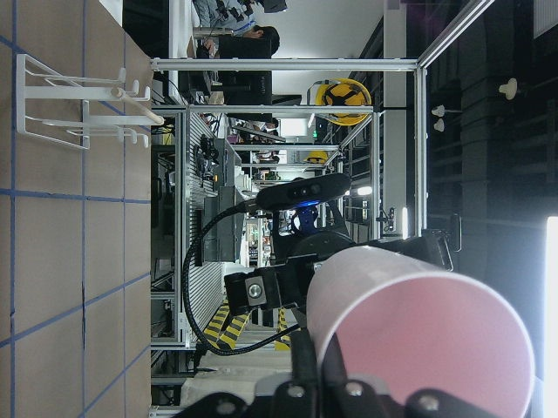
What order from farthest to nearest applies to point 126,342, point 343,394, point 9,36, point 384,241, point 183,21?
point 183,21 > point 126,342 > point 9,36 > point 384,241 > point 343,394

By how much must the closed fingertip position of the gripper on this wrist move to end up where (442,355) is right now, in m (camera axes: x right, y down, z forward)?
(0.062, 0.009, 0.025)

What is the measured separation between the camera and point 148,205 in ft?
4.393

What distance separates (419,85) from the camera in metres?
1.345

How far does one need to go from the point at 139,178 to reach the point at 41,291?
1.850 ft

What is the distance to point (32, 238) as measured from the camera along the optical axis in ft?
2.336

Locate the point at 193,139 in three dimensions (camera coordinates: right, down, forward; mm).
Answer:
(-442, -360, 2046)

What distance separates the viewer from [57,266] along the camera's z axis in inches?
31.21

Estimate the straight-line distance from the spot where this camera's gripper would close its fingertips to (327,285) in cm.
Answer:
2.8

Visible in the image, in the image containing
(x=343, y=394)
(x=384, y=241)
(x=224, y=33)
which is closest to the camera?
(x=343, y=394)

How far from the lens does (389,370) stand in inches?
7.89

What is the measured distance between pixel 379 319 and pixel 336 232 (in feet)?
0.406

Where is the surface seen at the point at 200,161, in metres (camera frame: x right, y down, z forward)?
(-0.432, -0.262, 2.150)

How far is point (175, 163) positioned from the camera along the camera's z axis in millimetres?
1901

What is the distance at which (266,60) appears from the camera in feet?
4.421

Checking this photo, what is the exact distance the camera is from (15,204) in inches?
26.10

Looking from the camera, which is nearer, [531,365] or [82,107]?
[531,365]

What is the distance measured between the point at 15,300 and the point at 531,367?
2.449 ft

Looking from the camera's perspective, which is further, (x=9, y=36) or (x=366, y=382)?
(x=9, y=36)

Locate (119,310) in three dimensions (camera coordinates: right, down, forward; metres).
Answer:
(-0.440, 0.271, 1.096)

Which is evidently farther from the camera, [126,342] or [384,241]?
[126,342]

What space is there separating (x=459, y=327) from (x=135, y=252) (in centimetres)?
117.0

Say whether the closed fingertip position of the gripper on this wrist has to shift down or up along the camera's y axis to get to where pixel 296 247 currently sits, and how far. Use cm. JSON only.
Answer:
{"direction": "up", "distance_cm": 2.8}

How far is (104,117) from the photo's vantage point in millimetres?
879

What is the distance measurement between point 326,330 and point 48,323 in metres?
0.787

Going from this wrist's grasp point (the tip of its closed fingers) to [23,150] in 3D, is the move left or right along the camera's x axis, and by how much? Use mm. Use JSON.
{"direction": "left", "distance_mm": 450}

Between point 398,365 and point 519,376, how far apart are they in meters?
0.060
